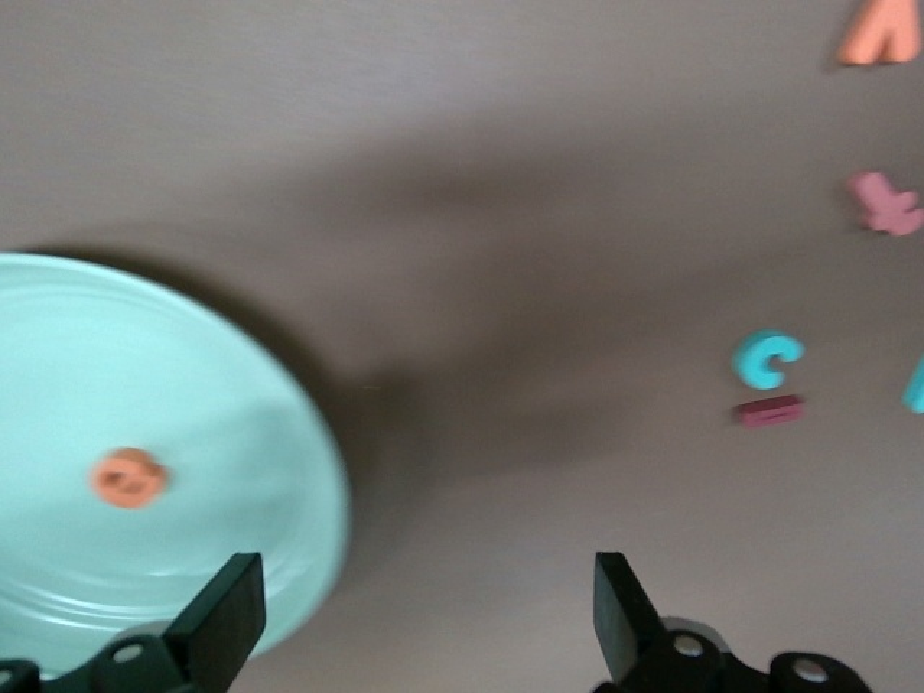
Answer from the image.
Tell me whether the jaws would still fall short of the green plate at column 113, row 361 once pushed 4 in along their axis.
No
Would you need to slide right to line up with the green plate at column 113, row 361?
No
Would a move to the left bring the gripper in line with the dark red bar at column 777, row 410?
No
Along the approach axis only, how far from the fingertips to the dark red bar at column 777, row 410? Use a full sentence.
In the pointing direction, the distance still to close between the jaws and the dark red bar at column 777, row 410 is 8.6 cm.
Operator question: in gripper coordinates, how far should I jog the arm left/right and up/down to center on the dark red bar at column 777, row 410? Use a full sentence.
The in-plane displacement from the gripper axis to the dark red bar at column 777, row 410 amounts to 14.8 cm right and 2.9 cm up.
